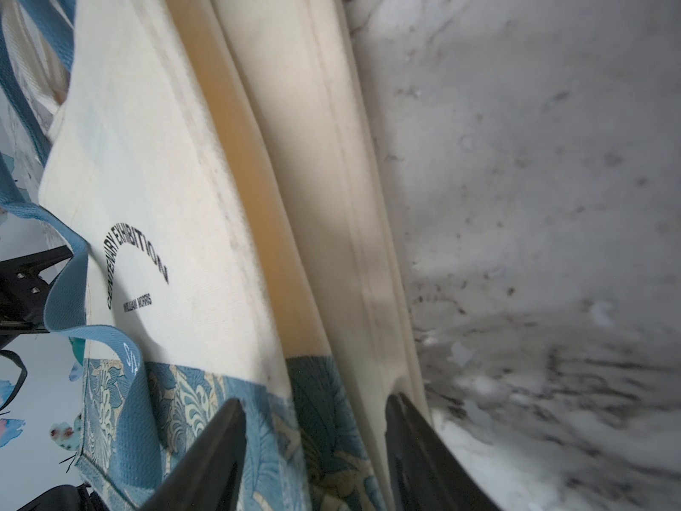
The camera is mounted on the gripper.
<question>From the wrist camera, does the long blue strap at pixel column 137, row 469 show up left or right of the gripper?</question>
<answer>Left.</answer>
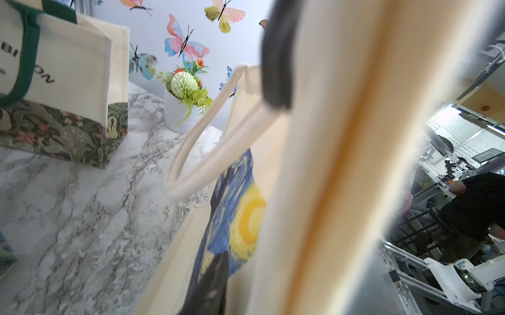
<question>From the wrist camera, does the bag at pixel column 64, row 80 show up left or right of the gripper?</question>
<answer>Left.</answer>
